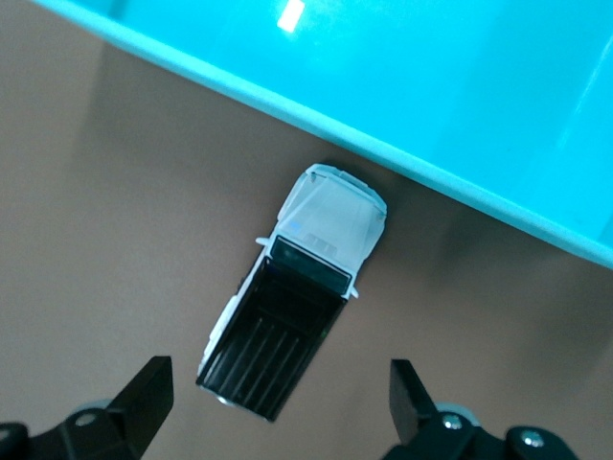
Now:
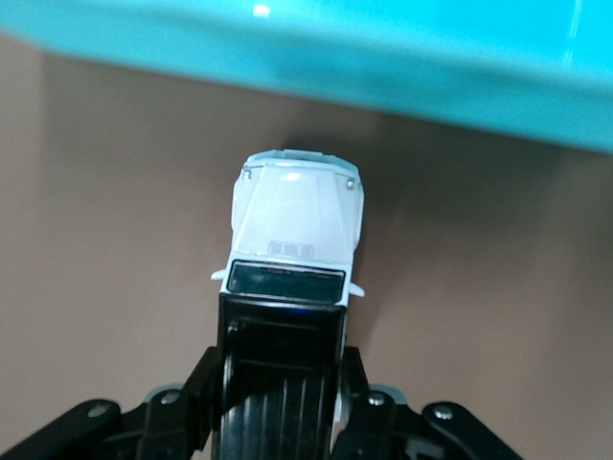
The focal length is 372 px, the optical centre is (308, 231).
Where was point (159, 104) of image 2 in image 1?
[202, 110]
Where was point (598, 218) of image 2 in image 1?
[544, 297]
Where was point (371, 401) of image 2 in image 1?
on the gripper
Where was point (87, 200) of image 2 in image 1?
[117, 177]
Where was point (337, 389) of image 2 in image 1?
moved
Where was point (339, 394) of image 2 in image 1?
moved
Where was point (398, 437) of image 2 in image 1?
on the gripper
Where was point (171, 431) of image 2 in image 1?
on the gripper
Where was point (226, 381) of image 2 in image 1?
moved
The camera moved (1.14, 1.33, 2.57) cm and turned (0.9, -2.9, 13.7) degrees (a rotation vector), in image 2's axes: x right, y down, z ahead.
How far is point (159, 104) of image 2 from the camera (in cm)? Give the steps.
Same point in image 1: (202, 110)
Lens distortion: small
With the camera's turn undone = (202, 110) rotated by (-0.9, 2.9, -13.7) degrees = (198, 144)
Parallax in y = 144 - 104 = 40 px
Pixels from centre = 144 - 231 = -87 px
Depth = (focal length * move down - pixels from centre * move ahead) / parallax = (372 * 1.33 - (-87) * 2.57) / 40 = (494.76 - (-223.59)) / 40 = 718.35 / 40 = 18.0 cm
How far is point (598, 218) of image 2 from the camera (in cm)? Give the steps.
Same point in image 1: (544, 297)
Lens distortion: small
With the camera's turn undone = (544, 297) rotated by (-0.9, 2.9, -13.7) degrees = (582, 243)
Parallax in y = 243 - 218 = 25 px
Pixels from centre = 243 - 231 = 12 px
Depth = (focal length * move down - pixels from centre * move ahead) / parallax = (372 * 1.33 - 12 * 2.57) / 25 = (494.76 - 30.84) / 25 = 463.92 / 25 = 18.6 cm
